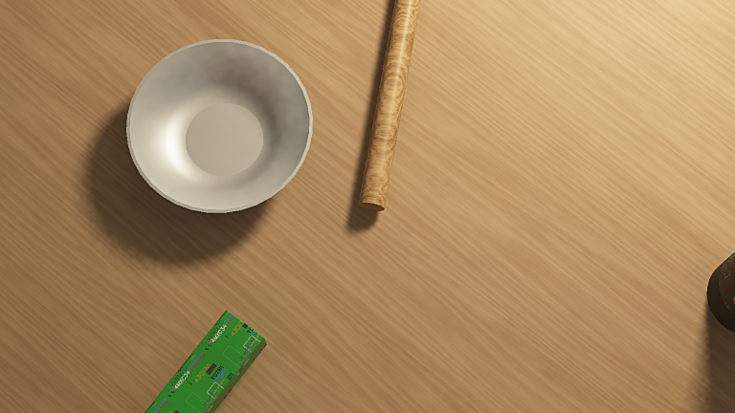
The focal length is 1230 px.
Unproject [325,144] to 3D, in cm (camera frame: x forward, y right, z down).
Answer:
(118.3, -4.0, -5.9)

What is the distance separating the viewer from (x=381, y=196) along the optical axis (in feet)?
3.753

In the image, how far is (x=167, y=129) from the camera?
1.176 metres

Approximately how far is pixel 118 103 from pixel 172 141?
2.71 inches

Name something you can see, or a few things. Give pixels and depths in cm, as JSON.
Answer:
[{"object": "bowl", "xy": [219, 125], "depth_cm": 118.3}]

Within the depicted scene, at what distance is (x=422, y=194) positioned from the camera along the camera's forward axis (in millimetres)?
1169

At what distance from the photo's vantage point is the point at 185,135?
1.180 meters

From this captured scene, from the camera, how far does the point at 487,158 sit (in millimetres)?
1180

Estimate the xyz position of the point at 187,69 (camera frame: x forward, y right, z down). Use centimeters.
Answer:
(117.6, -17.2, -13.1)

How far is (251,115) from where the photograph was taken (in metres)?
1.187

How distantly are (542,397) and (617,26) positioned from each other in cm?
38.0

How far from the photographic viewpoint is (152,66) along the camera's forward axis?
3.953ft

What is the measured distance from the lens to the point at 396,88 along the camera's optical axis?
117.4 cm

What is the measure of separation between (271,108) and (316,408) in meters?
0.290

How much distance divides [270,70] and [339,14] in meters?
0.102
